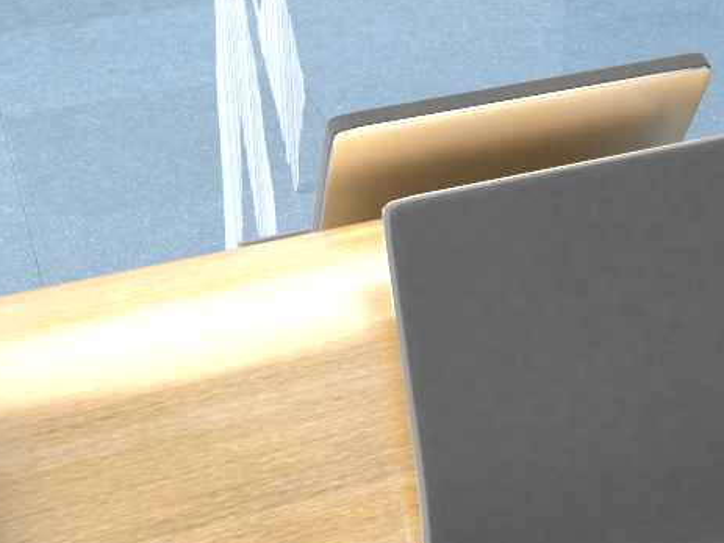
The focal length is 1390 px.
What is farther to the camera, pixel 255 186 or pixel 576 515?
pixel 255 186

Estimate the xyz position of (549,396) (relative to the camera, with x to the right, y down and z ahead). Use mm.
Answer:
(201, 133, 1489)

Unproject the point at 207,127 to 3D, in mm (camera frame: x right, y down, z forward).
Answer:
(-375, -350, 3379)

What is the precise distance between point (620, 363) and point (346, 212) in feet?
1.26

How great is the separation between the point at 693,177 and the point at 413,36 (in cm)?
236

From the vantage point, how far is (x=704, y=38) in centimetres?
374

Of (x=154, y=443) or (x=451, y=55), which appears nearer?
(x=154, y=443)

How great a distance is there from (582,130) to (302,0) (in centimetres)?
242

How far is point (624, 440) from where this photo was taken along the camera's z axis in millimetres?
1527

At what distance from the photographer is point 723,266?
152 centimetres

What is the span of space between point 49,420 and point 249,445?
0.21 m

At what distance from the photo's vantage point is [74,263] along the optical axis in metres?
2.92

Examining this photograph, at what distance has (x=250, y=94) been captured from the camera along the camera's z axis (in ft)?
8.62

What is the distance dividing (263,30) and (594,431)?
141cm

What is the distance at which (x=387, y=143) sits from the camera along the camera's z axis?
1.58m

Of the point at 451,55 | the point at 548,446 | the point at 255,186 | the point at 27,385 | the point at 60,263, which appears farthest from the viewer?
the point at 451,55

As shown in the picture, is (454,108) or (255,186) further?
(255,186)

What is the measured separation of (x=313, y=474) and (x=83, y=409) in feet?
0.84

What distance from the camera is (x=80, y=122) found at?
3409 millimetres

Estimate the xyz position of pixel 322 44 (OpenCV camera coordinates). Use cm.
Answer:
(-11, -62, 375)

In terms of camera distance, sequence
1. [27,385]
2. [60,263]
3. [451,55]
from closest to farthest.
[27,385]
[60,263]
[451,55]

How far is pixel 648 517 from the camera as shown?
1.58 meters

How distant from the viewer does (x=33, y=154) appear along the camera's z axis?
3289 millimetres
